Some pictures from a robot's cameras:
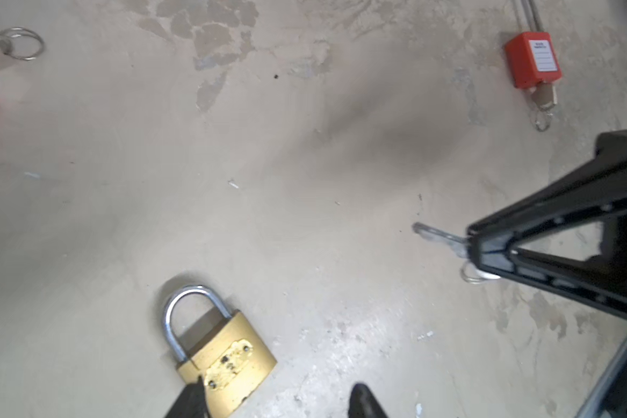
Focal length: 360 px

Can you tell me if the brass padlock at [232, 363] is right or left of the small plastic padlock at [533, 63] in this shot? Left
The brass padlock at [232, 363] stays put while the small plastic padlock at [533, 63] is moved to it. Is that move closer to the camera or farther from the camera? Closer
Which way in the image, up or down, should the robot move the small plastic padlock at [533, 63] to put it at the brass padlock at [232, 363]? Down
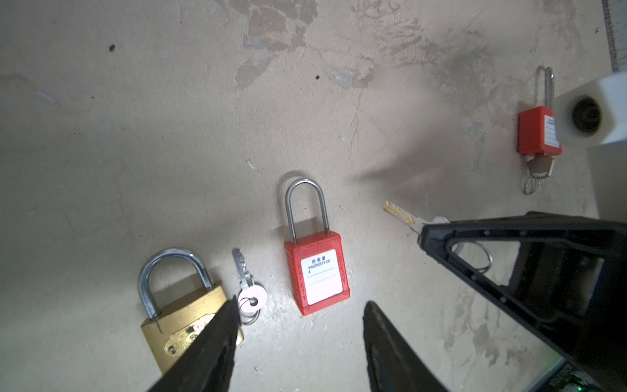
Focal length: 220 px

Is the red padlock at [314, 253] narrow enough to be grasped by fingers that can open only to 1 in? Nope
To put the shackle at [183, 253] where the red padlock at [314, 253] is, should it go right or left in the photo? Right
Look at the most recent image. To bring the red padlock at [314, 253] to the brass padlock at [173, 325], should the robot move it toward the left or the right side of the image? Left
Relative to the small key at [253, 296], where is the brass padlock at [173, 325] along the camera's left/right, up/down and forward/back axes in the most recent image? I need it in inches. Left 1.6 in; down 0.1 in; back 1.1 in
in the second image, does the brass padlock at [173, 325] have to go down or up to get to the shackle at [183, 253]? Up
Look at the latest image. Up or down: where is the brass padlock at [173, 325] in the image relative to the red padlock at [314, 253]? Down
